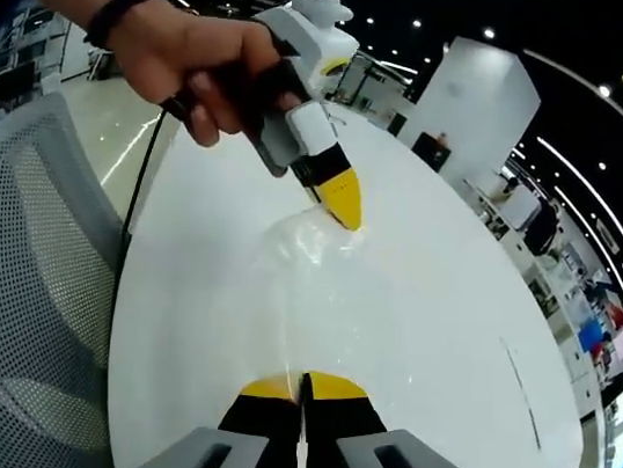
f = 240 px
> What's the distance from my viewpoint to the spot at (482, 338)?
31.0 cm
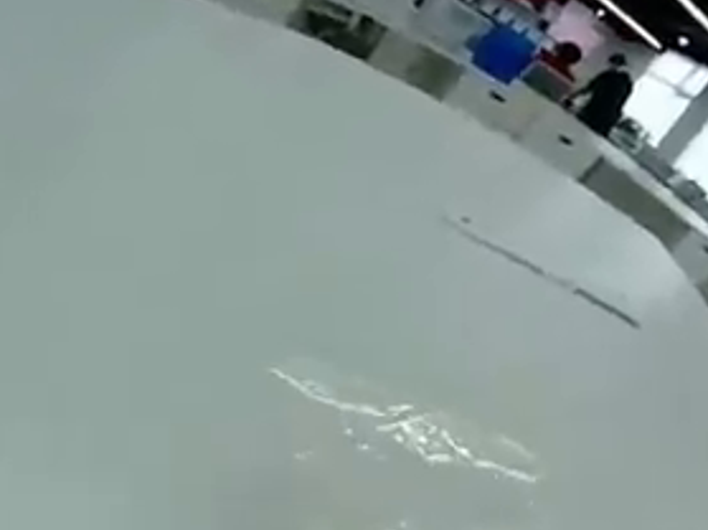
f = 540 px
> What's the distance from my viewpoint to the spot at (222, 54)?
66.1 cm
